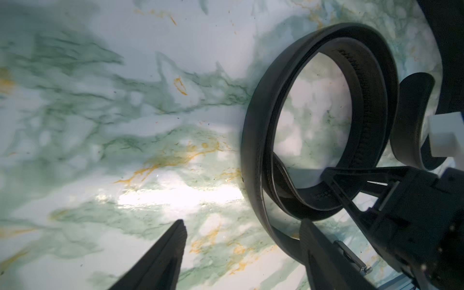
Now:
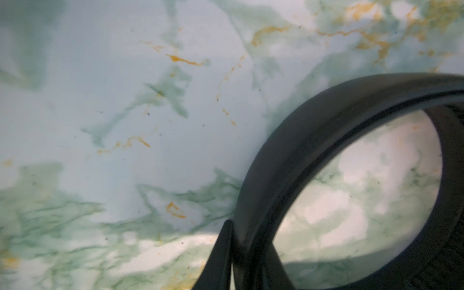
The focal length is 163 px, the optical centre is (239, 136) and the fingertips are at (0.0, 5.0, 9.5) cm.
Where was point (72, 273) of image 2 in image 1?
[67, 119]
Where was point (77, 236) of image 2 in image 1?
[87, 80]
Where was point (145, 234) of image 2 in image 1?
[150, 99]
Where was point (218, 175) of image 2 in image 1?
[217, 68]
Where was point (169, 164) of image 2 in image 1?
[185, 45]
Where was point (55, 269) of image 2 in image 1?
[51, 108]
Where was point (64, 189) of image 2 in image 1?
[93, 30]
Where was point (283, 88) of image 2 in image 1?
[268, 24]
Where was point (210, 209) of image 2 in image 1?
[206, 95]
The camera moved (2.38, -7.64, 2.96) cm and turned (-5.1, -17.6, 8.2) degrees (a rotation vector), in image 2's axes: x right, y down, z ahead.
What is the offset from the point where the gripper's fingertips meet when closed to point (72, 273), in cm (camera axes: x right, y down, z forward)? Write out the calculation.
Same point in image 1: (67, 119)
Lens distortion: small
Without the rotation = (67, 119) rotated by (5.1, 17.6, -8.2) degrees = (147, 126)
Parallax in y = 126 - 273 = -147 px
Pixels from centre = 126 - 136 = -10 px
Depth = (focal length * move down - pixels from centre * move ahead) / parallax = (163 * (-7.64) - (-10) * 2.96) / (-147) = (-1245.32 - (-29.6)) / (-147) = -1215.72 / (-147) = 8.3 cm
Right of the camera ≈ -8.6 cm
Down from the camera ≈ 6.6 cm
From the fingertips = (right, down, depth) - fingertips = (-8.6, 6.6, 8.3) - (0.0, 5.0, 9.5) = (-8.6, 1.6, -1.2) cm
Would closing now pinch that exact spot? no
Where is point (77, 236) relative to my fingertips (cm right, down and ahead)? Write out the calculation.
Same point in image 1: (87, 80)
Lens distortion: small
Without the rotation = (87, 80) rotated by (5.1, 17.6, -8.2) degrees = (153, 92)
Parallax in y = 92 - 236 = -144 px
Pixels from centre = 92 - 136 = -44 px
Depth = (focal length * move down - pixels from centre * move ahead) / parallax = (163 * (-7.64) - (-44) * 2.96) / (-144) = (-1245.32 - (-130.24)) / (-144) = -1115.08 / (-144) = 7.7 cm
Right of the camera ≈ -7.7 cm
Down from the camera ≈ 4.5 cm
From the fingertips = (right, down, depth) - fingertips = (-7.7, 4.5, 7.7) - (0.0, 5.0, 9.5) = (-7.7, -0.5, -1.8) cm
Would closing now pinch that exact spot? no
